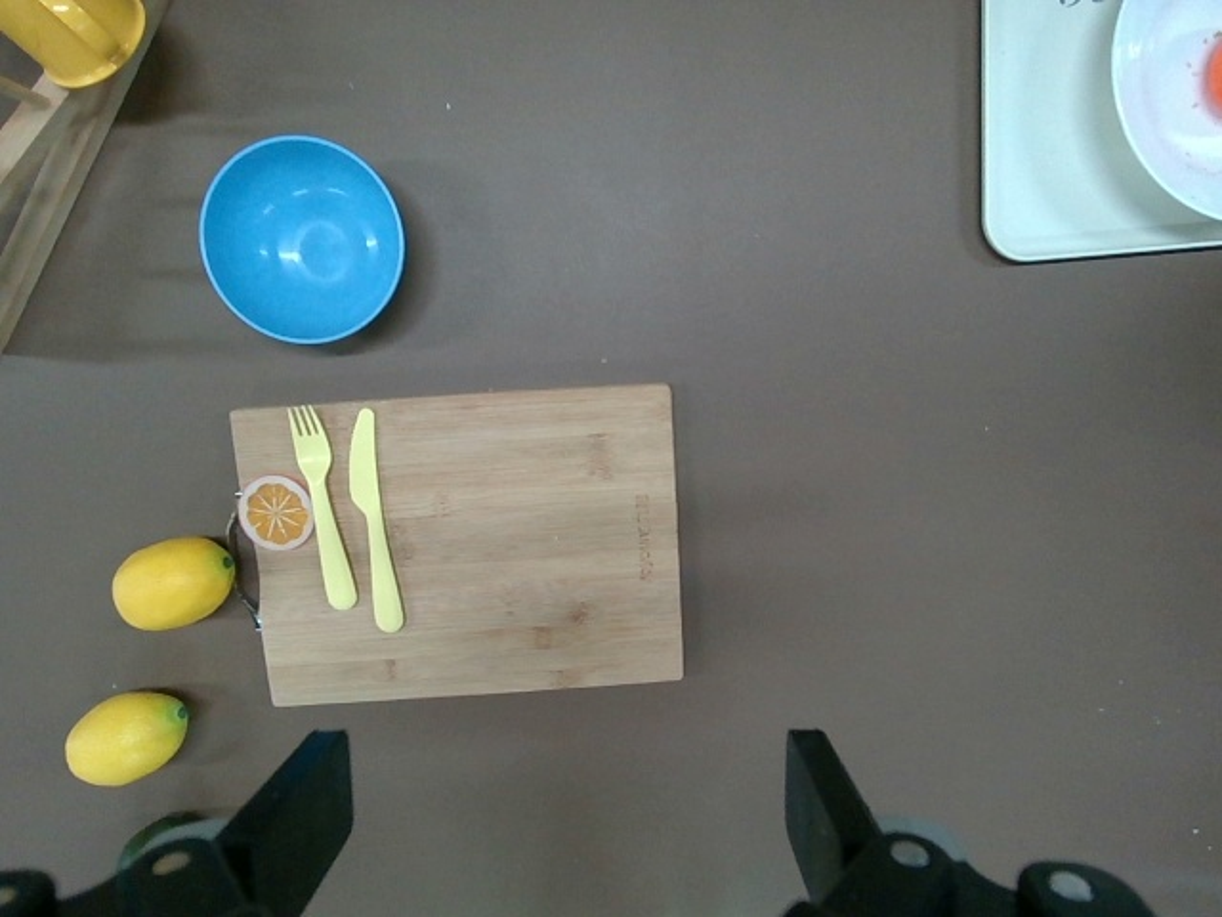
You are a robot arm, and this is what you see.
I'm curious how wide the orange at (273, 507) is. Spell it out.
Answer: Fifty-six millimetres
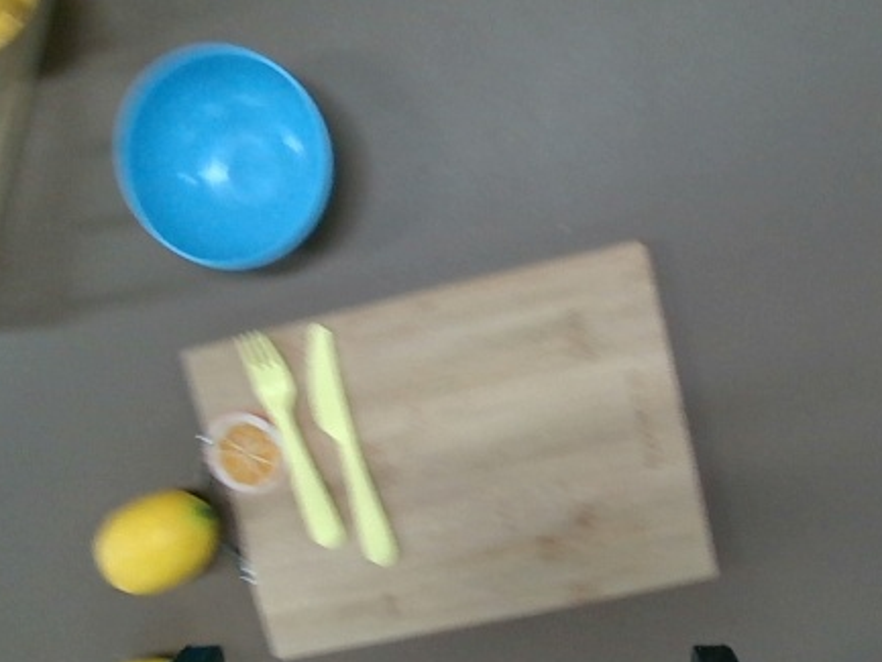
I'm curious how wide the blue bowl is. Spell it out.
Answer: One hundred forty-two millimetres
